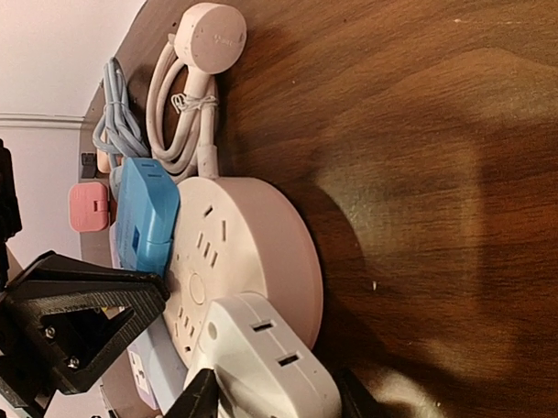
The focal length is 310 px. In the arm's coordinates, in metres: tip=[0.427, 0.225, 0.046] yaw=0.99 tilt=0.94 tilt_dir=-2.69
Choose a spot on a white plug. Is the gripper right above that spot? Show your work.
White plug: at (265, 371)
Spot straight below the gripper: (274, 384)
Error right in the picture: about 0.014 m, after correcting for the viewing angle (in raw pixels, the point is left of the landing spot)
Error up in the picture: about 0.015 m
Picture right, in the arm's axes = (cos(yaw), sin(yaw)) = (cos(0.99), sin(0.99)) = (0.549, 0.836)
Picture up, in the arm's axes = (-sin(yaw), cos(yaw)) = (-0.836, 0.549)
Move = error right * picture right + error up * picture up = 0.014 * (0.549, 0.836) + 0.015 * (-0.836, 0.549) = (-0.005, 0.020) m
Goal = tip + move = (0.427, 0.225) + (-0.005, 0.020) = (0.422, 0.245) m
Distance to move = sqrt((-0.005)^2 + 0.020^2) = 0.021 m
Lined up (within 0.02 m)? 0.021 >= 0.02, so no
